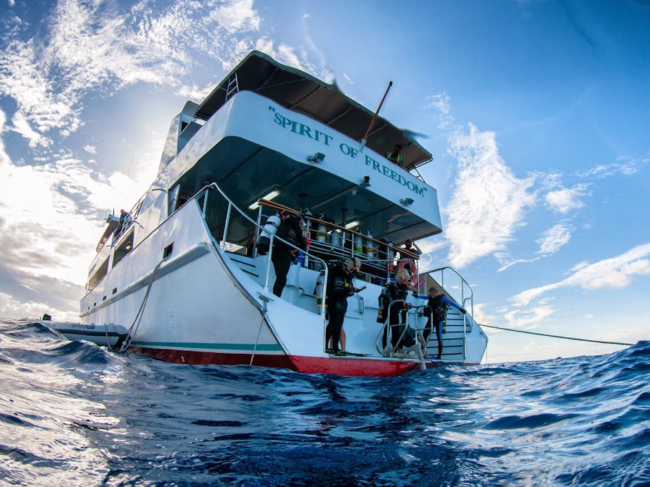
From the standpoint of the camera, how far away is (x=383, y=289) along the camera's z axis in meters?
7.92

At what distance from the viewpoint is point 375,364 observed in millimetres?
6173

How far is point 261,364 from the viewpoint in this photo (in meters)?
5.32

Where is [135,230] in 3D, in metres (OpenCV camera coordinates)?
(-4.79, -0.32, 10.94)

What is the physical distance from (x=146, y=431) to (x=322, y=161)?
6637mm

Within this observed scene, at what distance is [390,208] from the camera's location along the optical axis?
9.67 m

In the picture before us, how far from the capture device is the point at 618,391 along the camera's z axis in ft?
11.6

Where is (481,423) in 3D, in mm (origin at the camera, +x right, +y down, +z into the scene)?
(1118, 1280, 2796)

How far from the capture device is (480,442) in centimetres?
229

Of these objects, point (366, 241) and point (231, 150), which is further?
point (366, 241)

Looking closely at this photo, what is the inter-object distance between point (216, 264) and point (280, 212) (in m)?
2.10

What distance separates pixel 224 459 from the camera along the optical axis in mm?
1812

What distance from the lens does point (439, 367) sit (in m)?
7.29

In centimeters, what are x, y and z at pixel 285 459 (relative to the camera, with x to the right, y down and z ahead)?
(-18, 100, 189)

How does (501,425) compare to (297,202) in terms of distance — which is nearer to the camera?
(501,425)

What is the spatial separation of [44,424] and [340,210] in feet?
27.8

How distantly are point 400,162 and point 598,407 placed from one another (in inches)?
334

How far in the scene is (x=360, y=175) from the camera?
343 inches

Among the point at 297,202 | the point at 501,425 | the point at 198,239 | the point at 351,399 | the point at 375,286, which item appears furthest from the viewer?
the point at 297,202

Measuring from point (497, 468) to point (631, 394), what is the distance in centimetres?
243

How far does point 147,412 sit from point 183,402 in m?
0.60

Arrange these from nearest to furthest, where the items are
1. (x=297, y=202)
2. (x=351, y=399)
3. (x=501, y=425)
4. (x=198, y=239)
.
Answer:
1. (x=501, y=425)
2. (x=351, y=399)
3. (x=198, y=239)
4. (x=297, y=202)

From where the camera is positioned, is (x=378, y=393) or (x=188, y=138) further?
(x=188, y=138)
